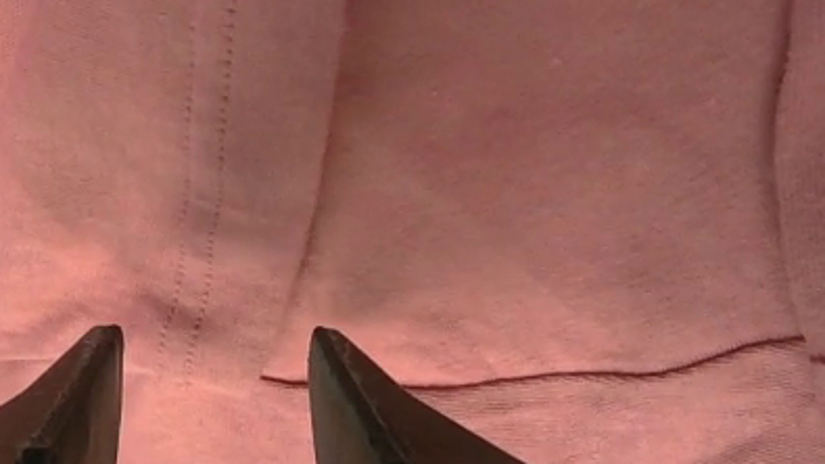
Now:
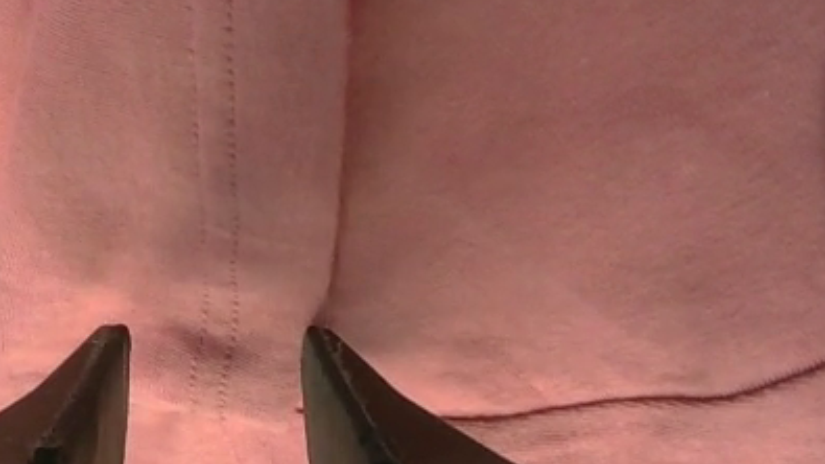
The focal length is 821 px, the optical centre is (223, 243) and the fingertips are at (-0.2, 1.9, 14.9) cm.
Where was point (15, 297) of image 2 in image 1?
out of view
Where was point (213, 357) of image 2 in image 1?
[183, 326]
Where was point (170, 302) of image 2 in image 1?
[145, 270]
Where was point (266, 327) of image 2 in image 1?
[236, 300]
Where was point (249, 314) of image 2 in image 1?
[221, 287]
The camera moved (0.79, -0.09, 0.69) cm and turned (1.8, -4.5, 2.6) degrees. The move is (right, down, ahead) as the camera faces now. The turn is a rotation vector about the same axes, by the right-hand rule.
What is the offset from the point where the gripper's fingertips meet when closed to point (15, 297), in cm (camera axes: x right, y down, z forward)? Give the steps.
Same point in image 1: out of view, so can't triangulate
Depth by eye ≈ 16.6 cm
Right of the camera = (x - centre x) * depth / focal length = (15 - 223) * 16.6 / 821 = -4.2 cm
Down from the camera = (y - centre y) * depth / focal length = (297 - 243) * 16.6 / 821 = 1.1 cm
From the fingertips = (right, down, depth) - fingertips = (-4.2, 1.1, 16.6) - (-0.2, 1.9, 14.9) = (-4.0, -0.8, 1.7) cm
Would the fingertips close on that exact spot? no
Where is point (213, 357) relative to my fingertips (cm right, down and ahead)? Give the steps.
Same point in image 1: (183, 326)
Lens distortion: small
With the camera's turn undone = (183, 326) rotated by (-1.8, 4.5, -2.6) degrees = (252, 352)
Shift in x = 252 - 213 = 39 px
Pixels from centre = 252 - 223 = 29 px
Depth = (focal length * move right - pixels from centre * move ahead) / shift = (821 * 0.79 - 29 * 0.69) / 39 = (648.59 - 20.01) / 39 = 628.58 / 39 = 16.1 cm
Right of the camera = (x - centre x) * depth / focal length = (213 - 223) * 16.1 / 821 = -0.2 cm
Down from the camera = (y - centre y) * depth / focal length = (357 - 243) * 16.1 / 821 = 2.2 cm
From the fingertips = (right, down, depth) - fingertips = (-0.2, 2.2, 16.1) - (-0.2, 1.9, 14.9) = (0.0, 0.3, 1.2) cm
Would the fingertips close on that exact spot? maybe
